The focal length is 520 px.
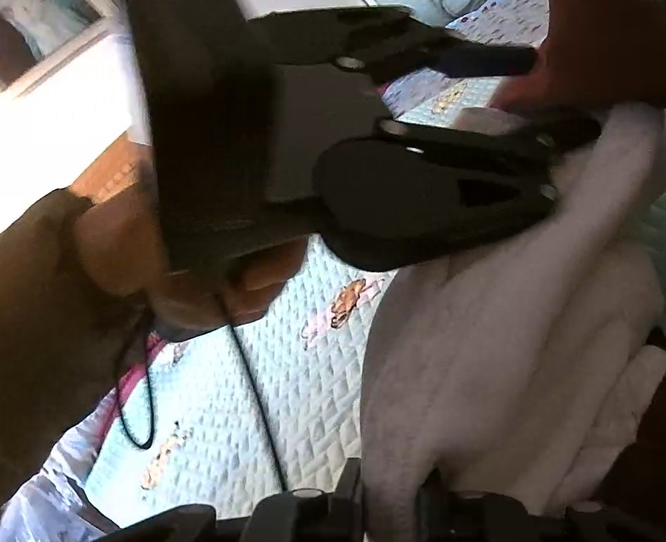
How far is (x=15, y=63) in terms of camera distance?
59.32 inches

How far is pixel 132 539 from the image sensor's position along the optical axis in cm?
7.3

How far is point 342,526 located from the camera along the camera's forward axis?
0.285 feet

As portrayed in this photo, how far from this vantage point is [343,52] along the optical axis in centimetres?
25.3

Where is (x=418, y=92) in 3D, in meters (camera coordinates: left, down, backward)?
(-0.184, -0.412, -1.140)

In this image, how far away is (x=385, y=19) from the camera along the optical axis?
0.888ft

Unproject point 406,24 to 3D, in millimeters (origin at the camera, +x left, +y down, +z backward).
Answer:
(-37, -141, -273)

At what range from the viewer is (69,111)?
1608mm

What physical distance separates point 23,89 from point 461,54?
1788mm

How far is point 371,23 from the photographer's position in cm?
26.8

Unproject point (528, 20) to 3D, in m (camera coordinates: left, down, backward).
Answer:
(-0.395, -0.552, -0.975)

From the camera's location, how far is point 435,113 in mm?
873

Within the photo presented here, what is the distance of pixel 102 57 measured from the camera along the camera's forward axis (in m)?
1.703

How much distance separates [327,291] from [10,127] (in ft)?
4.908
